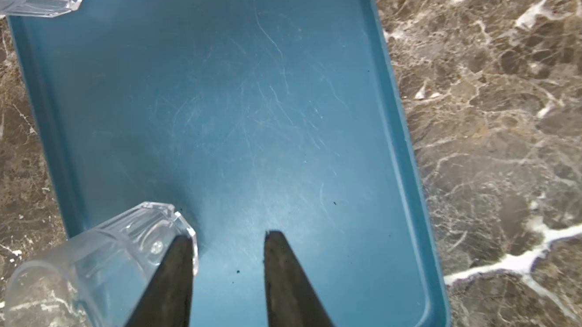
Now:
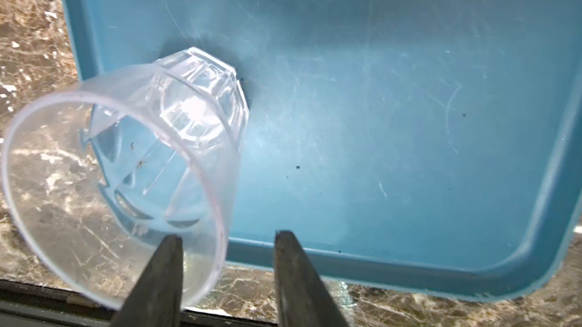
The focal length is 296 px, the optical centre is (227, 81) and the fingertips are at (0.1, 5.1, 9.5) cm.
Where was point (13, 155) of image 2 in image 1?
[16, 311]
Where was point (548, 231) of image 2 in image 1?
[434, 285]
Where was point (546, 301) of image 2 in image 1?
out of view
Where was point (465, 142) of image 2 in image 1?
[343, 223]
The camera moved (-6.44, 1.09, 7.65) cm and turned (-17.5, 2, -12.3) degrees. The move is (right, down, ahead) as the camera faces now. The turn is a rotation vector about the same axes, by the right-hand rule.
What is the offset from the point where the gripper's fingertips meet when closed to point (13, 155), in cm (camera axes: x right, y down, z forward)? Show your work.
Match in image 1: (16, 311)
Lens distortion: small, but non-square pixels can throw off triangulation
Estimated depth ≈ 10.5 cm
Right of the camera = (x - centre x) × depth / focal length = (13 - 227) × 10.5 / 296 = -7.6 cm
Down from the camera = (y - centre y) × depth / focal length = (155 - 81) × 10.5 / 296 = 2.6 cm
From the fingertips = (right, down, depth) - fingertips = (-7.6, 2.6, 10.5) - (0.1, 5.1, 9.5) = (-7.7, -2.5, 1.0) cm
Would the fingertips close on that exact spot? no
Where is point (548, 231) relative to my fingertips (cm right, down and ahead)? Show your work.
Match in image 1: (434, 285)
Lens distortion: small
With the camera's turn undone = (434, 285) rotated by (17.5, -2, 12.3) degrees = (358, 200)
Disparity in x = 358 - 548 = -190 px
Pixels from centre = 358 - 227 = 131 px
Depth = (focal length × move right - pixels from centre × move ahead) / disparity = (296 × (-6.44) - 131 × 7.65) / (-190) = (-1906.24 - 1002.15) / (-190) = -2908.39 / (-190) = 15.3 cm
Right of the camera ≈ 16.6 cm
Down from the camera ≈ 7.3 cm
From the fingertips = (right, down, depth) - fingertips = (16.6, 7.3, 15.3) - (0.1, 5.1, 9.5) = (16.5, 2.2, 5.8) cm
Would the fingertips close on that exact spot? no
